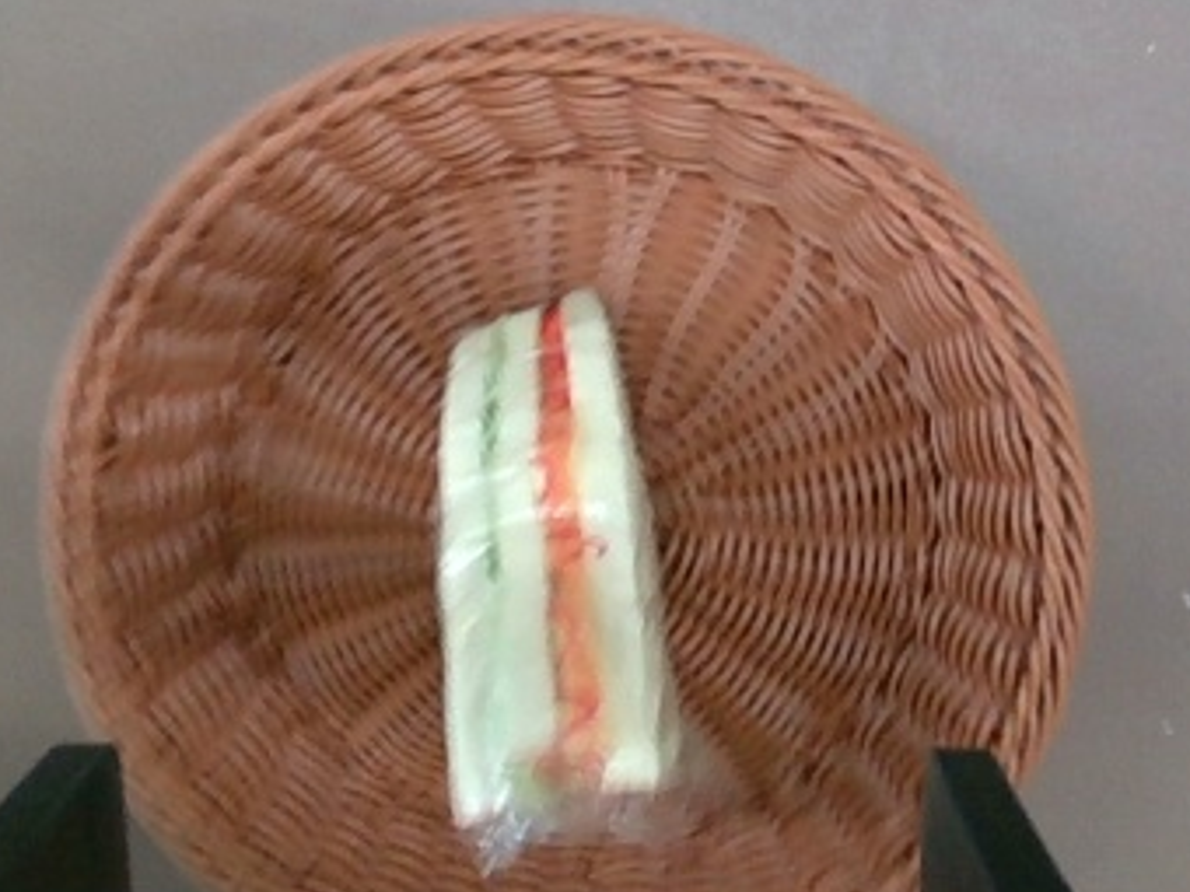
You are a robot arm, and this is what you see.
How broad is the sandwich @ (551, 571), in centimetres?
Maybe 5.6 cm.
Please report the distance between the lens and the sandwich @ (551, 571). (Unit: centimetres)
The depth is 33.5 cm.
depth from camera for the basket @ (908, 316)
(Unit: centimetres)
That's 39.2 cm.
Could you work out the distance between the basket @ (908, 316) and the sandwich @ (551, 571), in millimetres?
Roughly 131 mm in a straight line.
